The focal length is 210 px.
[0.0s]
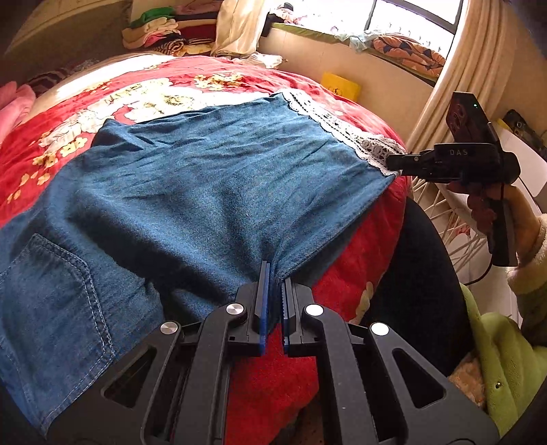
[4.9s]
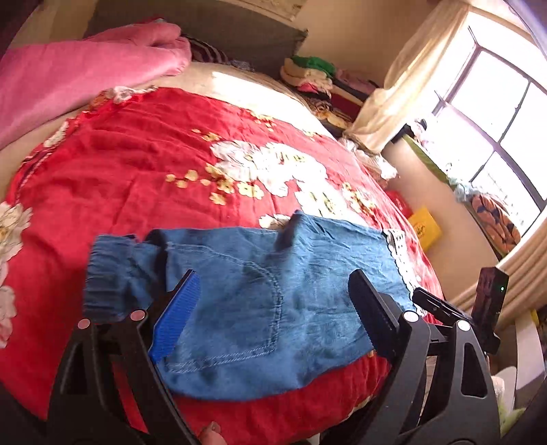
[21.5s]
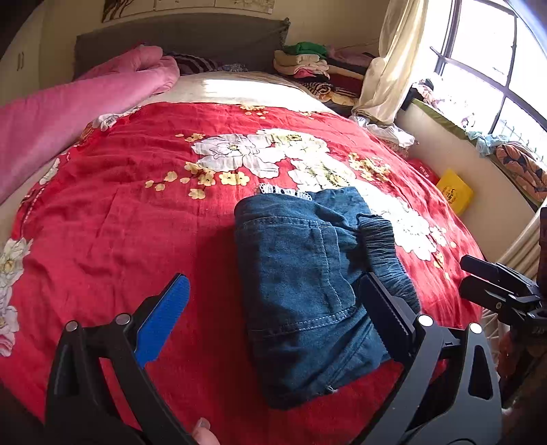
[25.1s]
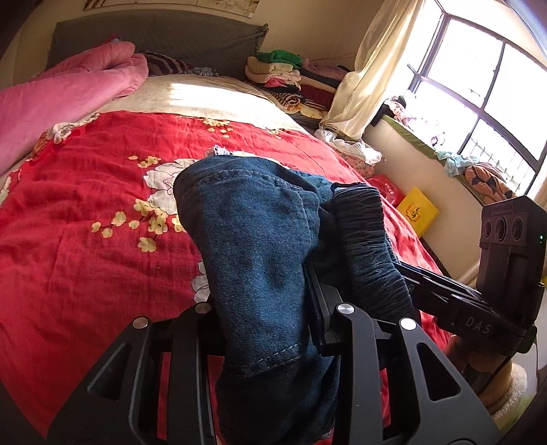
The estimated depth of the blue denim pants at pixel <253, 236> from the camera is 88 mm.
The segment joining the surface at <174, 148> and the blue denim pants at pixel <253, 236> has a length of 378 mm.
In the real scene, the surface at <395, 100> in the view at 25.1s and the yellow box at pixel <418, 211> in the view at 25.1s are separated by 1199 mm, point to point.
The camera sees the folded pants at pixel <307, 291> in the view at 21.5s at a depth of 144 mm.
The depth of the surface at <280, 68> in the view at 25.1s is 1386 mm.
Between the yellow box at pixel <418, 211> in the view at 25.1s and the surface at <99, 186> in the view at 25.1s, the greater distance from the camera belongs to the yellow box at pixel <418, 211> in the view at 25.1s.
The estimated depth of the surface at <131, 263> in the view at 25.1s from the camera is 185 mm.
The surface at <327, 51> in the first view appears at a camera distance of 1219 mm.
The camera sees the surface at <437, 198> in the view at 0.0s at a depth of 679 mm.
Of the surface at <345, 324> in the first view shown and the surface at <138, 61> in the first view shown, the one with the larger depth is the surface at <138, 61> in the first view shown.
